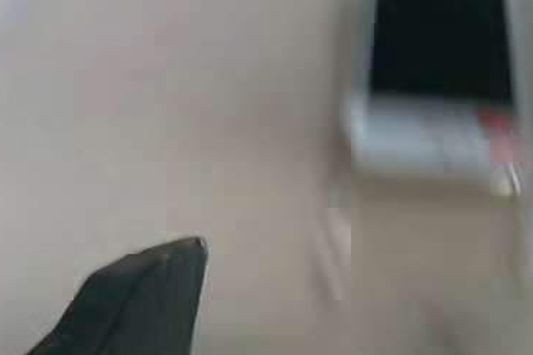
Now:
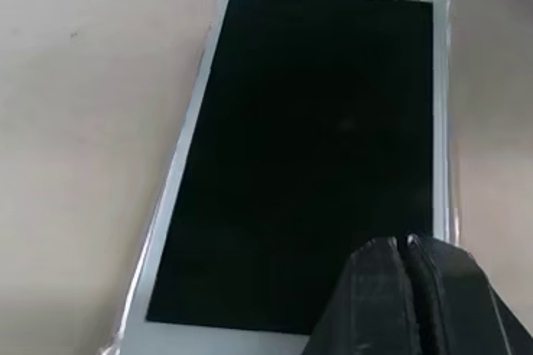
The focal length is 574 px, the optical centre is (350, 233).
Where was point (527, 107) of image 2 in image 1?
out of view
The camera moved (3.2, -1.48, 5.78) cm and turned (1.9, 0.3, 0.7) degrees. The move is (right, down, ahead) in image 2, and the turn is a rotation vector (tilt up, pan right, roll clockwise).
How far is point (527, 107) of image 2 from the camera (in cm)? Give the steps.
In image 1: out of view, so can't triangulate
Depth by eye ≈ 14.0 cm
